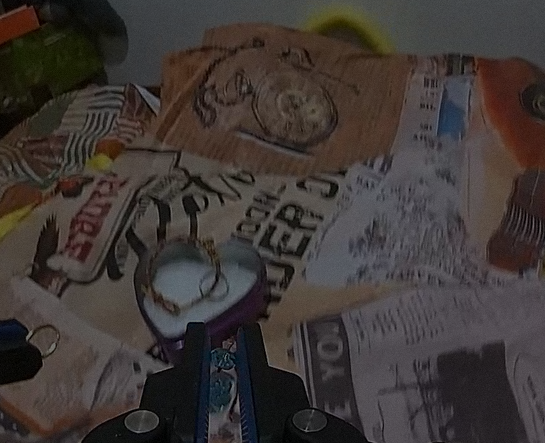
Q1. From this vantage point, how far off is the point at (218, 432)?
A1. approx. 21.5 cm

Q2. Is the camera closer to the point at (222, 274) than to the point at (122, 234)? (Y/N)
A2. Y

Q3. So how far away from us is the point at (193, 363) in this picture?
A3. approx. 9.7 cm

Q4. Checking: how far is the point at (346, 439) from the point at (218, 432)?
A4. approx. 16.5 cm

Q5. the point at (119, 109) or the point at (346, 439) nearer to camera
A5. the point at (346, 439)

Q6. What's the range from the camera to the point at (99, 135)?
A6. approx. 100.5 cm

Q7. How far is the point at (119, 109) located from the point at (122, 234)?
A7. approx. 74.5 cm

